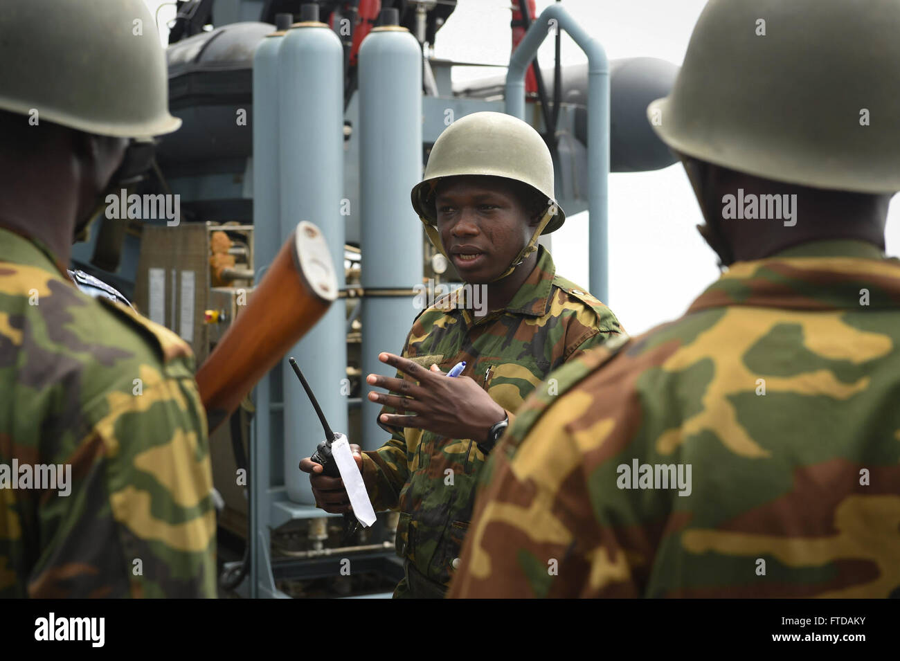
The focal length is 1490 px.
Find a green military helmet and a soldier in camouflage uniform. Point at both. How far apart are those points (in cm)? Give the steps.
Green military helmet: at (489, 159), depth ≈ 274.7 cm
Soldier in camouflage uniform: at (491, 346), depth ≈ 265.0 cm
Offset across the image ≈ 34.5 cm
Depth offset = 274.7 - 265.0 = 9.7 cm
Straight-line distance = √(offset across the image² + depth offset²) = √(34.5² + 9.7²) = 35.8 cm
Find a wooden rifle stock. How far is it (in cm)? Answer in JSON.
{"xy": [270, 322], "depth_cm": 182.7}
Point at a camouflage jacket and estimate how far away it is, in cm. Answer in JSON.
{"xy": [503, 376], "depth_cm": 259.1}
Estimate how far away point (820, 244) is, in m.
1.729
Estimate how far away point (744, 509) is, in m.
1.648
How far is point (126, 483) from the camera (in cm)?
170.5
